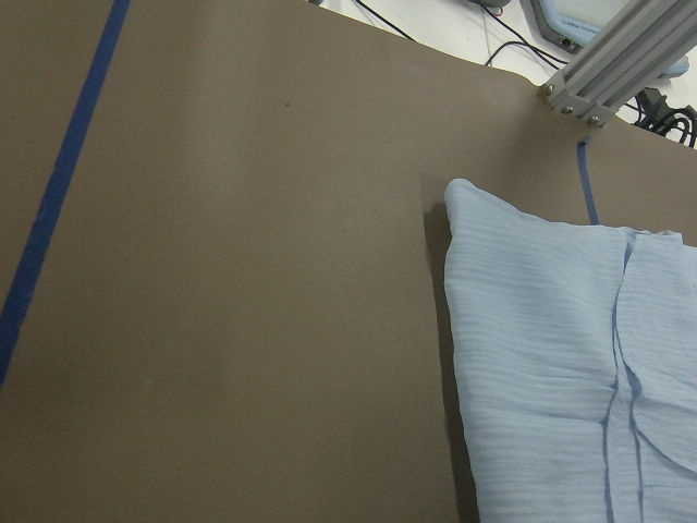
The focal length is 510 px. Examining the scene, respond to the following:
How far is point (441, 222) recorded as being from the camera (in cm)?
36.8

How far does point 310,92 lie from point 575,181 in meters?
0.246

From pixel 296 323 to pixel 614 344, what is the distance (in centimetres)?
24.6

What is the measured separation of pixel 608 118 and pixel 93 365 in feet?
1.574

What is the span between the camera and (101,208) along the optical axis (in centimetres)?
27.6

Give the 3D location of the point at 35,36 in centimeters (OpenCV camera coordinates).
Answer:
(-19.1, -13.9, 30.6)

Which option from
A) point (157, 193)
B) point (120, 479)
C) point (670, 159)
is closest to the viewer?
point (120, 479)

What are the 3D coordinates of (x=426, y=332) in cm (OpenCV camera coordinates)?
(4.9, 4.3, 32.2)

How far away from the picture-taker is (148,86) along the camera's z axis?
1.054 feet

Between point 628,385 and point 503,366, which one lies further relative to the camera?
point 628,385

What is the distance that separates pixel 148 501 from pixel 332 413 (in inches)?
3.87

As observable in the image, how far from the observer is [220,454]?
24.7 cm

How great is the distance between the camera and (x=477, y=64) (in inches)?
18.42

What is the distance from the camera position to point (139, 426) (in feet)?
0.783

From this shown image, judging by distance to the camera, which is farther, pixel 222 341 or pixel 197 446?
pixel 222 341

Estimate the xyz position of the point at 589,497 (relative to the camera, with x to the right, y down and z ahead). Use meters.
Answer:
(0.148, 0.144, 0.311)

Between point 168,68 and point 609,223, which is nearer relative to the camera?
point 168,68

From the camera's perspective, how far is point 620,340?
0.383m

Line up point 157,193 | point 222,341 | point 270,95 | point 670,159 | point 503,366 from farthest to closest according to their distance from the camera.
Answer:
1. point 670,159
2. point 270,95
3. point 503,366
4. point 157,193
5. point 222,341

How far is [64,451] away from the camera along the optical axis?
0.223 metres

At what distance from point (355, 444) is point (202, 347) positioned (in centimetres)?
9.7

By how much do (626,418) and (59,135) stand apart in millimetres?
404

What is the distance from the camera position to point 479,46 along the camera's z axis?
2.226ft
